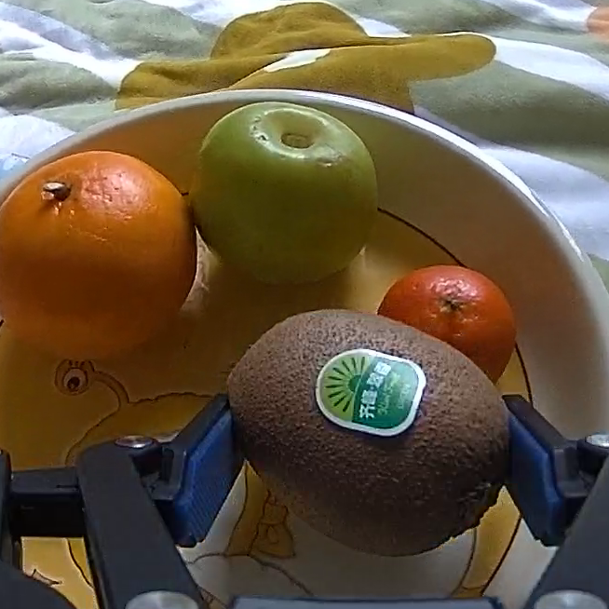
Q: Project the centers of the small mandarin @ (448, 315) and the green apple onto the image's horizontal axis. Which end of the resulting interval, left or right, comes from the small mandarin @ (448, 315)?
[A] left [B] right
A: [B] right
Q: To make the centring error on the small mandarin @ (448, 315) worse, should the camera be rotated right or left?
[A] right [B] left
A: [B] left
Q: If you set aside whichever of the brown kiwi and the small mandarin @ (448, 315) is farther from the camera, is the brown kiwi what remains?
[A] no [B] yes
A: [B] yes
